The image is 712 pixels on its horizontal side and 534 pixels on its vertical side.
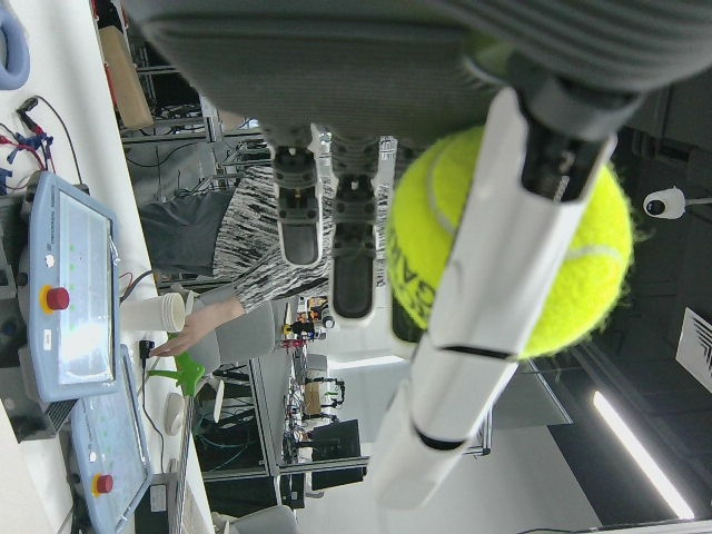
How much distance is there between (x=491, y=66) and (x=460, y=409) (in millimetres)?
55

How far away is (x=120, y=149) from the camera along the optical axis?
3.778 ft

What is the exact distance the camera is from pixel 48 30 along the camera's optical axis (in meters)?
0.897

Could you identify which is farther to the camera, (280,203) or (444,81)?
(280,203)

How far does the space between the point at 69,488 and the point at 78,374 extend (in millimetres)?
259

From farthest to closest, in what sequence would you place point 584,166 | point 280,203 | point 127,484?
point 127,484 → point 280,203 → point 584,166

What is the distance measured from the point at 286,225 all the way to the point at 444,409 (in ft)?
0.428

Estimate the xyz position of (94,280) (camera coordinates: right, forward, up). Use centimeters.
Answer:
(-39.8, 77.5, -2.4)

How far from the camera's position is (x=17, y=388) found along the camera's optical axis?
650mm

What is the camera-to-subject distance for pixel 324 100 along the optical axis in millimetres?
90

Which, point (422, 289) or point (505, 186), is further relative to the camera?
point (422, 289)

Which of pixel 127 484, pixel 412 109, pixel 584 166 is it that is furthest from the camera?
pixel 127 484

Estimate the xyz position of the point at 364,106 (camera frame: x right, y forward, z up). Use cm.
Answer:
(0.1, 9.0, 2.8)

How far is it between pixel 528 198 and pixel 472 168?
20 millimetres

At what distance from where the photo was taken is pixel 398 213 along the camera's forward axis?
97 millimetres

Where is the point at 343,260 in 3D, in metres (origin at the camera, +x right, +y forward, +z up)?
(-0.006, 0.200, 0.002)

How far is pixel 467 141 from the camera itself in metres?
0.090

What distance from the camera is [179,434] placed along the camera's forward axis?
135.0 centimetres

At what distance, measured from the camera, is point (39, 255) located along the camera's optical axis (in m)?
0.635

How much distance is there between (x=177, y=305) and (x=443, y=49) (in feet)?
3.498

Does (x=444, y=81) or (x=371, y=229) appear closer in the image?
(x=444, y=81)

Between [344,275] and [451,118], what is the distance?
4.57 inches

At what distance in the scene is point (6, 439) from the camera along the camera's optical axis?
1.838 feet
